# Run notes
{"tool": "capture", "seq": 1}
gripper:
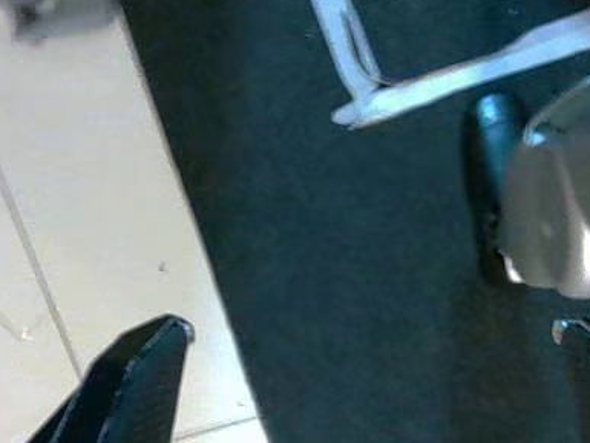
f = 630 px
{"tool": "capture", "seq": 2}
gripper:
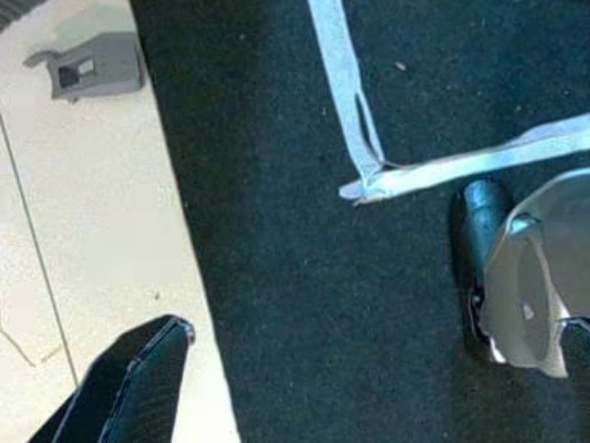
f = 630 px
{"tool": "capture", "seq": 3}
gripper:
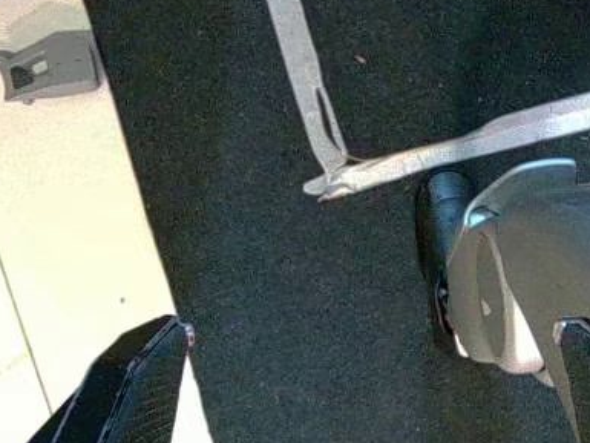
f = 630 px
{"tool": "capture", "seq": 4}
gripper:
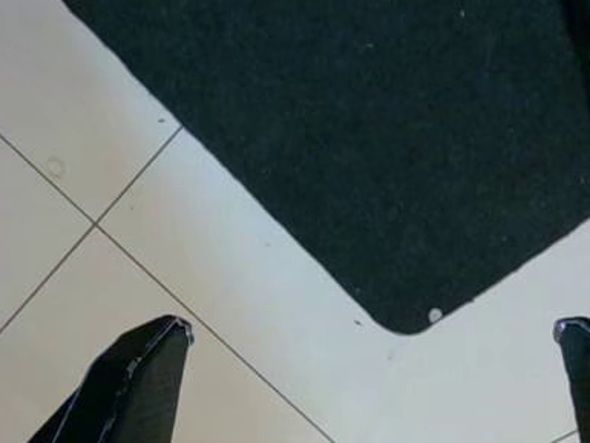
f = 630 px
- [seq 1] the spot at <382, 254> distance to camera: 63 cm
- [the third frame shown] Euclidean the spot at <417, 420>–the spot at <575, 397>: 59 cm
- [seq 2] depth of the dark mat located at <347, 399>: 67 cm
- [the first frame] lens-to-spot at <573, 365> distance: 11 cm
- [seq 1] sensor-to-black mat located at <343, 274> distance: 64 cm
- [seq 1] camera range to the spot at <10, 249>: 69 cm
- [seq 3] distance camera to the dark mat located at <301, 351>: 67 cm
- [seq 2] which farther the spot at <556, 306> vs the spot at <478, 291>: The spot at <478, 291>
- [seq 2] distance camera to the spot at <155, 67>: 68 cm
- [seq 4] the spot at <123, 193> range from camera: 76 cm
